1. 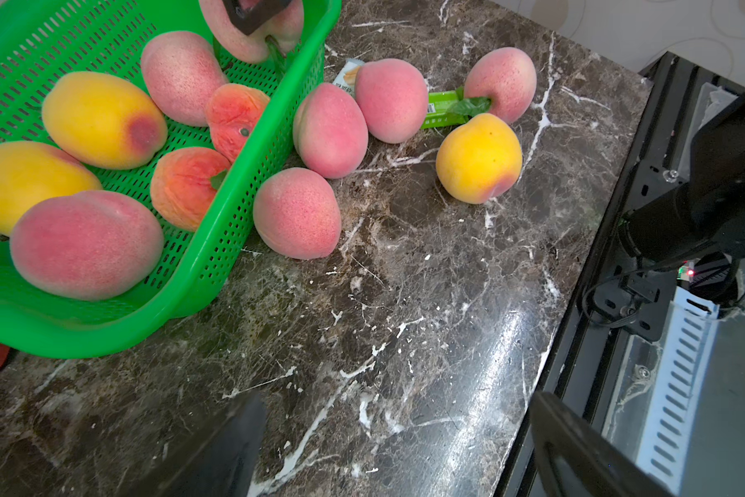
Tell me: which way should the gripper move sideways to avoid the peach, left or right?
Right
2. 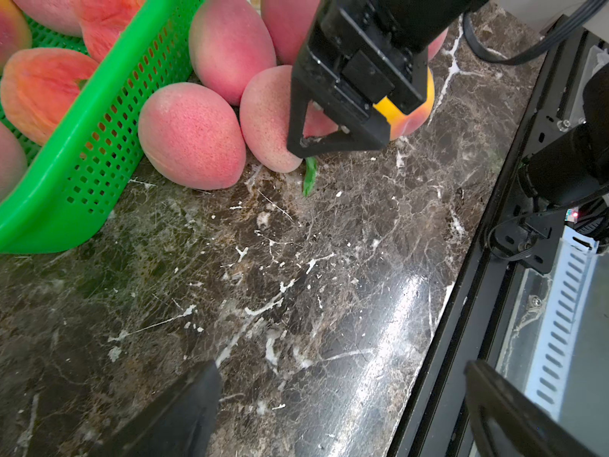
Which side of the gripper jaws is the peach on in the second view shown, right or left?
Left
